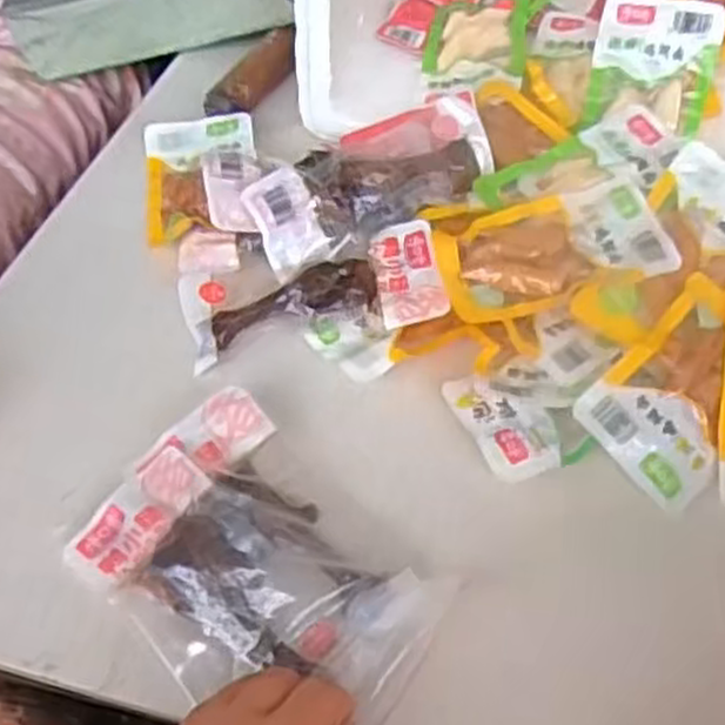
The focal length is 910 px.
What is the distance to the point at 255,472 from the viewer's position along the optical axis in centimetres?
48.8

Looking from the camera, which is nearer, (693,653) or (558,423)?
(693,653)

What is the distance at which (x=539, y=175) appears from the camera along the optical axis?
0.611m

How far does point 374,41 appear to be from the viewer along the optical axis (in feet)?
2.440

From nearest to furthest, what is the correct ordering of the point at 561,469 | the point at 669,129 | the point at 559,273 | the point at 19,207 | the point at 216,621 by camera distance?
the point at 216,621
the point at 561,469
the point at 559,273
the point at 669,129
the point at 19,207

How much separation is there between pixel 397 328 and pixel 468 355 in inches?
1.80

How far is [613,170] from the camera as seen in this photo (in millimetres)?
597

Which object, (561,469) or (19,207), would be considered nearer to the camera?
(561,469)

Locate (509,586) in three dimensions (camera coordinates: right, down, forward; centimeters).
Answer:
(7.4, 11.4, 45.7)

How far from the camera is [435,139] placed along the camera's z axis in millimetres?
627

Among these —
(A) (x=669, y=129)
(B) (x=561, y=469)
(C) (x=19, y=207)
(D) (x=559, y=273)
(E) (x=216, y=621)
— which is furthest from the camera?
(C) (x=19, y=207)

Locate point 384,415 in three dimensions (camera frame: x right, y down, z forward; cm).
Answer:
(1.3, 3.1, 52.5)

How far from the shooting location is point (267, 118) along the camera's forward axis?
2.424 feet

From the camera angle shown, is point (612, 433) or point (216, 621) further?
point (612, 433)

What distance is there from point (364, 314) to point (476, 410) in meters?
0.097

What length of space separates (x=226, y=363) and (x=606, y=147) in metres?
0.289

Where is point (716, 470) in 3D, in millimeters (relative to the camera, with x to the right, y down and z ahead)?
(195, 60, 500)

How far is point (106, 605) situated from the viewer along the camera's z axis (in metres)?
0.442

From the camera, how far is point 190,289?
589 millimetres

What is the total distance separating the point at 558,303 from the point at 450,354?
73 mm

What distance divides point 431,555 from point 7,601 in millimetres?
215

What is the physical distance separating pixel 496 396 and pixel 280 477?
13.2 cm

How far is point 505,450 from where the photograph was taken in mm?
494
